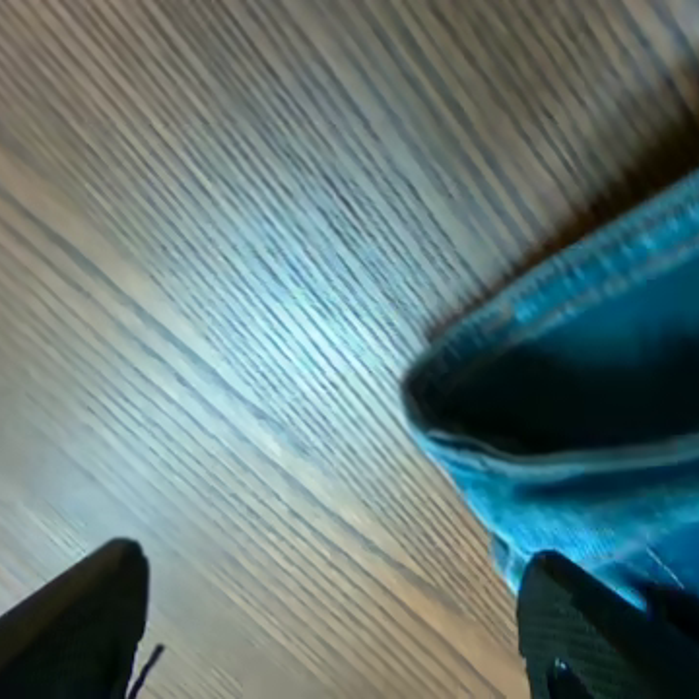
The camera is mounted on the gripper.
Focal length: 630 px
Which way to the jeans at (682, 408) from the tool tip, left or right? right
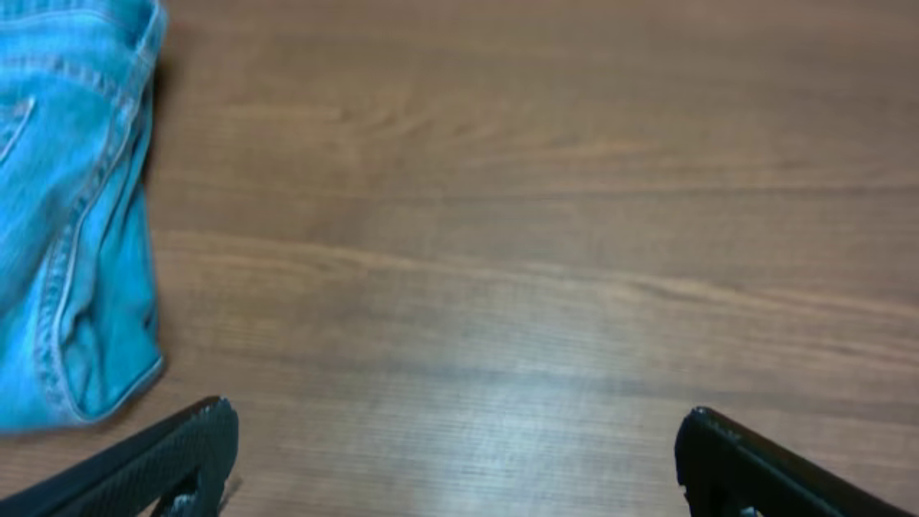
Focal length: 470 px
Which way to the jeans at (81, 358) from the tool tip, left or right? left
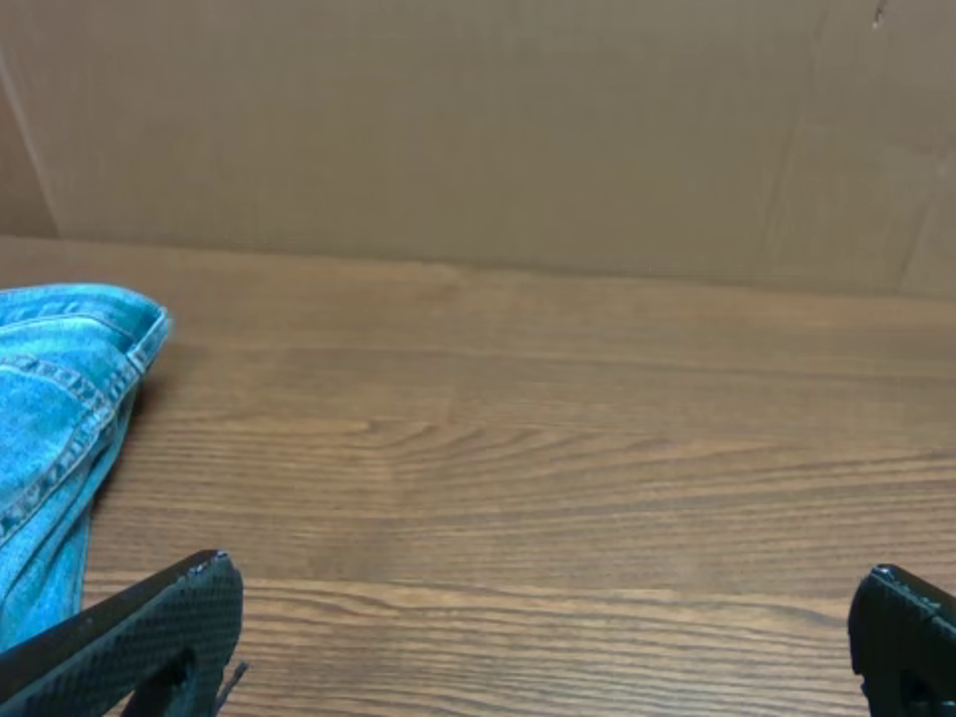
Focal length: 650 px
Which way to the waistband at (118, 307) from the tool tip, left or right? left
